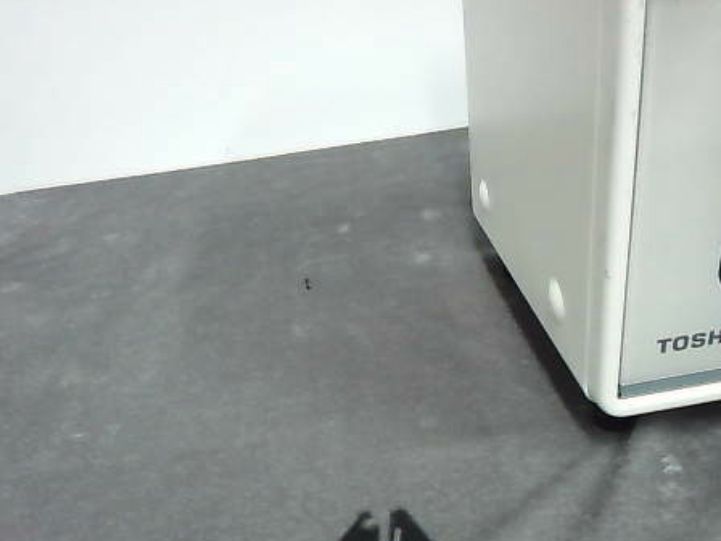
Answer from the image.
Measured against the claw, the oven at [591, 182] lies right.
The axial distance from the jaws to the oven at [591, 182] is 5.2 in.
